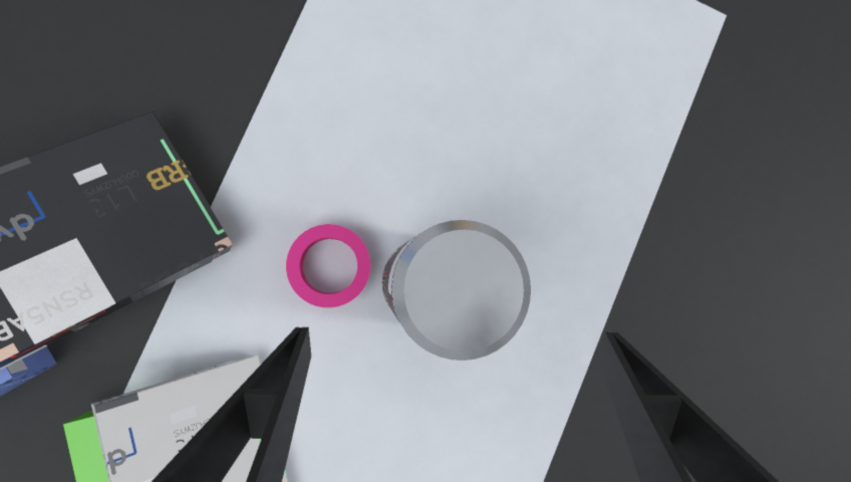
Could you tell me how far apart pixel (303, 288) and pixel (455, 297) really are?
13 centimetres
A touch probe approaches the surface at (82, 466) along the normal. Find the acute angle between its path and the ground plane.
90°
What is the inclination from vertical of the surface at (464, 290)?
90°
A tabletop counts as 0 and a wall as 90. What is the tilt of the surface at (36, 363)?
90°
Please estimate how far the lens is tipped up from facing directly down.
7°
